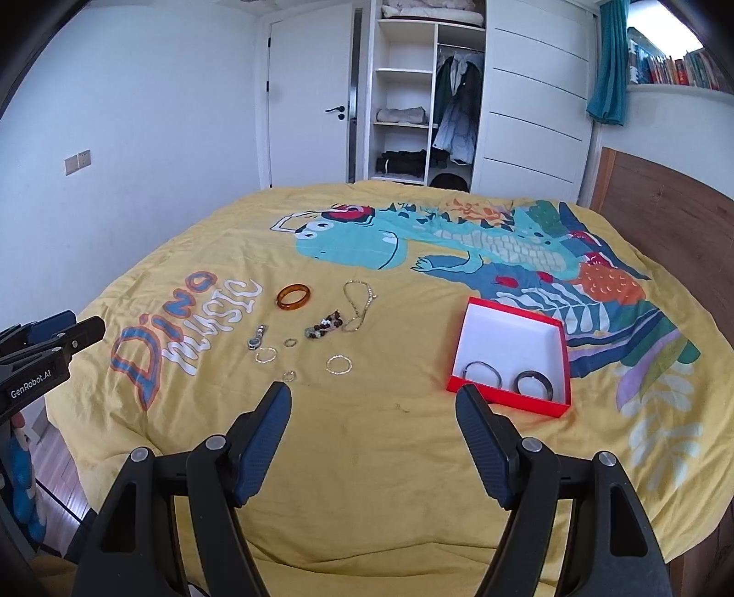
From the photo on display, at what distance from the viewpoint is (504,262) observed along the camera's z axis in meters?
0.729

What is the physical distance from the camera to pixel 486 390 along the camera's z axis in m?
0.381

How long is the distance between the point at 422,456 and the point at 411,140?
2.039 meters

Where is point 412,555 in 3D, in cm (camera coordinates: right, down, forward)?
(4.2, 26.4, 22.2)

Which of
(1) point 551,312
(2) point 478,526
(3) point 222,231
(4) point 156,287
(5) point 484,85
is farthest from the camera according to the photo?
(5) point 484,85

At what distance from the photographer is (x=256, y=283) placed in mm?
613

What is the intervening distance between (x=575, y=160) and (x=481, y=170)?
65.9 centimetres

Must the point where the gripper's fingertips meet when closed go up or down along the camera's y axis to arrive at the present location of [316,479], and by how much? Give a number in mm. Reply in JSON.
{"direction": "down", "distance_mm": 164}

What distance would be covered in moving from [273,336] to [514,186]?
5.389 ft

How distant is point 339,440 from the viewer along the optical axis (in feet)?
1.118

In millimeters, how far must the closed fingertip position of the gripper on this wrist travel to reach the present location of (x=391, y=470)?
239

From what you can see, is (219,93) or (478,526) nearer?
(478,526)

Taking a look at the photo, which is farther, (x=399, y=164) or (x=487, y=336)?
(x=399, y=164)

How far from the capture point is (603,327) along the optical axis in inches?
19.82

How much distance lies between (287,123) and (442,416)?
249.1 centimetres

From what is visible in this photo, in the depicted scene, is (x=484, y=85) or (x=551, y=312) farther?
(x=484, y=85)

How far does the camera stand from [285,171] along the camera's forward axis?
2227 mm

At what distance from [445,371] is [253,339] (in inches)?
13.41

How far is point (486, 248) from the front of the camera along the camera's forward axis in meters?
0.790

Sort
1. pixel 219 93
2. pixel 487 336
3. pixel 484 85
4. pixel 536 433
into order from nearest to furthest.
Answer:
pixel 536 433 → pixel 487 336 → pixel 484 85 → pixel 219 93

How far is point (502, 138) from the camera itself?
130.3 centimetres

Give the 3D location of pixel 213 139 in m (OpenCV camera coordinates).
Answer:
(-1.228, -1.328, 1.603)

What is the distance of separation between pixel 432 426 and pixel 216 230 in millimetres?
958

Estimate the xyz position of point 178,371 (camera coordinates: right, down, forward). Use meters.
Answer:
(-0.332, 0.099, 0.390)

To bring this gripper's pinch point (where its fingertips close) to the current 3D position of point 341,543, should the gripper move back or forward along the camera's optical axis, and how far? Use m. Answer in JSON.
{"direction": "forward", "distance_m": 0.106}

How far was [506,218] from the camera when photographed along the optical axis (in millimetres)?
1028

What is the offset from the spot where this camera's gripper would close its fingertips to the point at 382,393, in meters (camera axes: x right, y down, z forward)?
(0.012, 0.081, 0.275)
